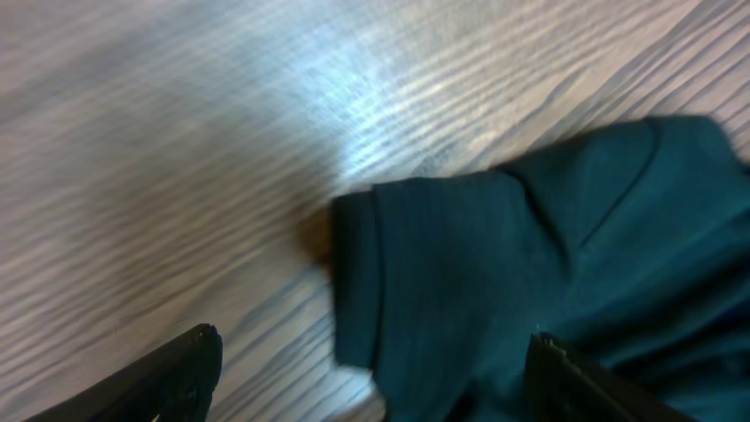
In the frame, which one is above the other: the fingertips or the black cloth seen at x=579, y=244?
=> In the frame, the black cloth seen at x=579, y=244 is above the fingertips.
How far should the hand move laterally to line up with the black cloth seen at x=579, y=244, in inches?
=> 3.5 inches to the right, more or less.
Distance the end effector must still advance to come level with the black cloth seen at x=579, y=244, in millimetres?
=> Estimated 71 millimetres.
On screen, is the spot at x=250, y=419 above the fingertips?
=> No.
